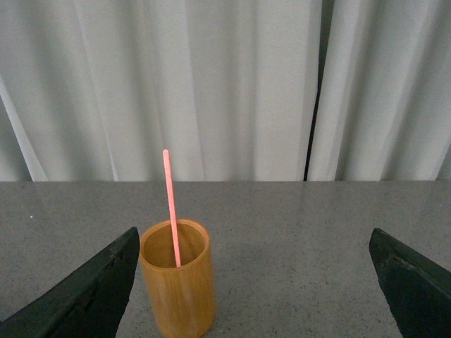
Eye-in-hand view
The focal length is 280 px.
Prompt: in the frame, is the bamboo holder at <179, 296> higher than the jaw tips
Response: No.

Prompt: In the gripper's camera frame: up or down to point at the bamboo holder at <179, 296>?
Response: Go down to aim at the bamboo holder at <179, 296>.

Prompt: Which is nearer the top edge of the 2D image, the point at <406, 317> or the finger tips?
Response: The finger tips are closer to the top edge than the point at <406, 317>.

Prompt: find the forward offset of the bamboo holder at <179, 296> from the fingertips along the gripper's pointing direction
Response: About 11.0 cm along the axis.

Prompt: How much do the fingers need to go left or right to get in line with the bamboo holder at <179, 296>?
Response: Something like 5.6 cm left.

